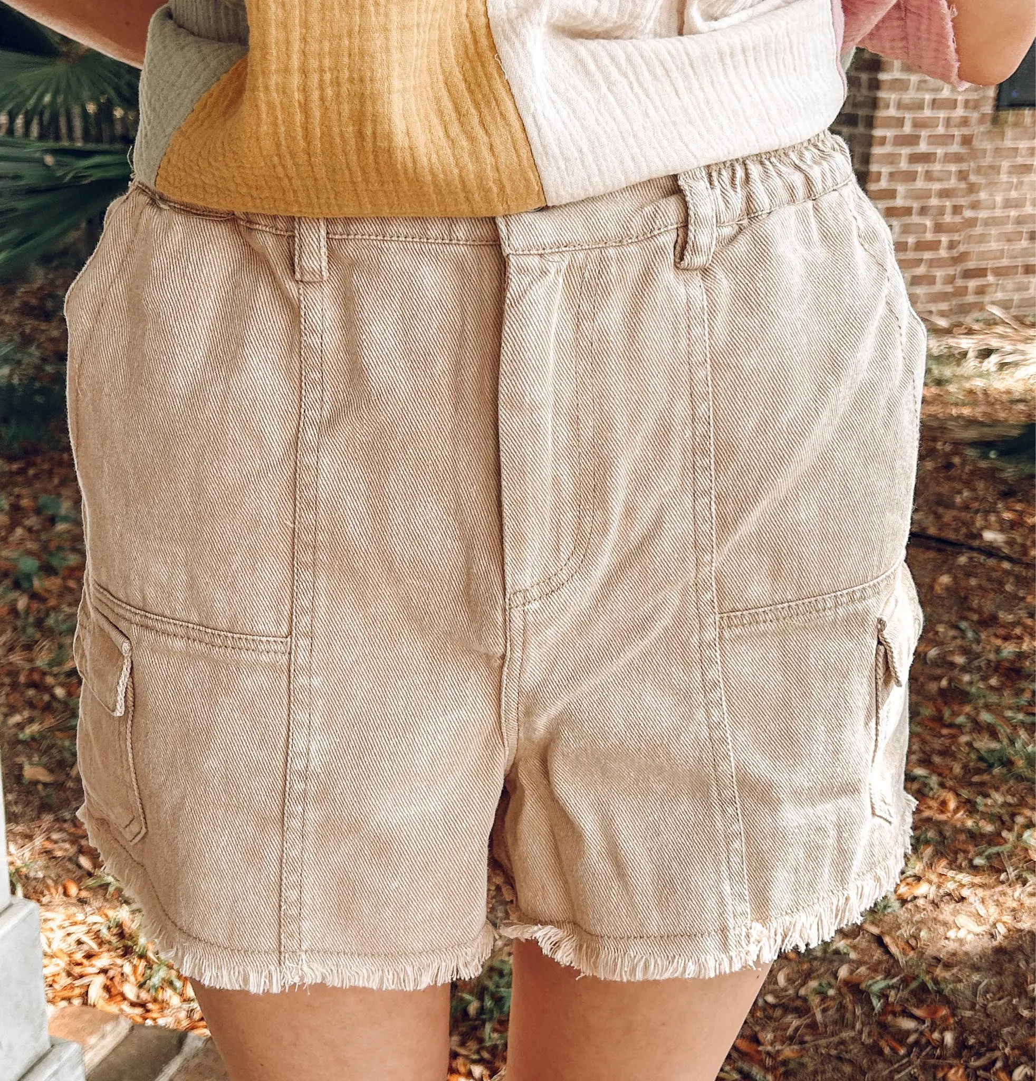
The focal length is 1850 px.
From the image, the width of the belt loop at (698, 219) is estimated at 1.3 centimetres.
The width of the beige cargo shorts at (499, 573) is 41.4 centimetres.
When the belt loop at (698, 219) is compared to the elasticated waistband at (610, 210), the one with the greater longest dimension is the elasticated waistband.
